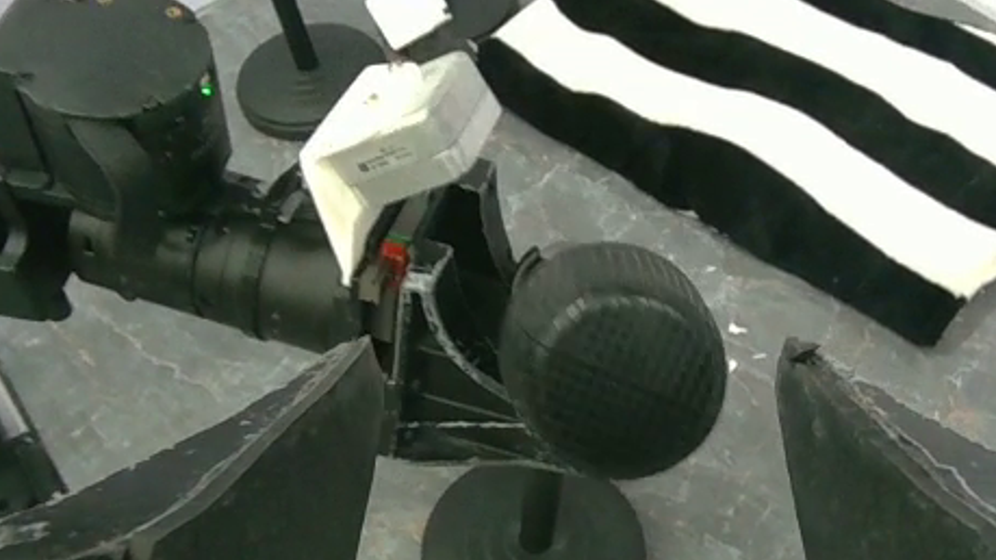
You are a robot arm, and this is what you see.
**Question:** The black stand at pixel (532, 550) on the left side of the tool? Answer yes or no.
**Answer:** yes

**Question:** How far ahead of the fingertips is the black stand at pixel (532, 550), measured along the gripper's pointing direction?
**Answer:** about 9.7 cm

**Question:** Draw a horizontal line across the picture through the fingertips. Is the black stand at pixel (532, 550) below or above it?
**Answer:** below

